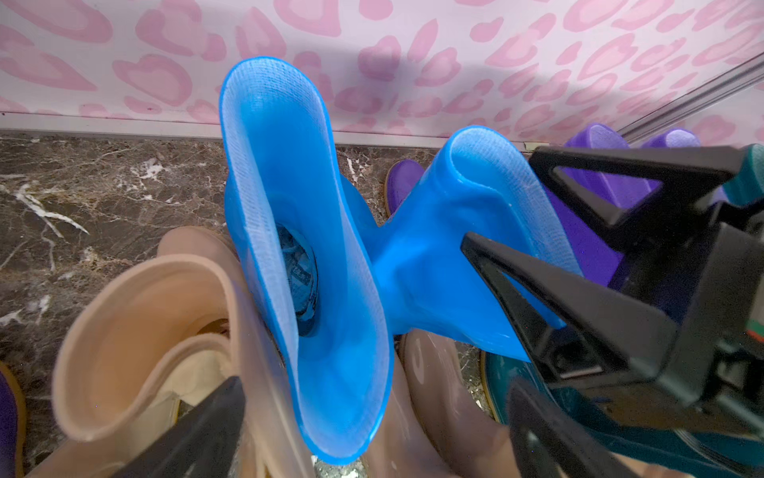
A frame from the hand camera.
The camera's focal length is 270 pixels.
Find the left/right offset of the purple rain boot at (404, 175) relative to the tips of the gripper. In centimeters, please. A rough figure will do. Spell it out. right five centimetres
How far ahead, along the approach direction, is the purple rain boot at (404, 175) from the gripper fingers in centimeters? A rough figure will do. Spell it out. thirty-four centimetres
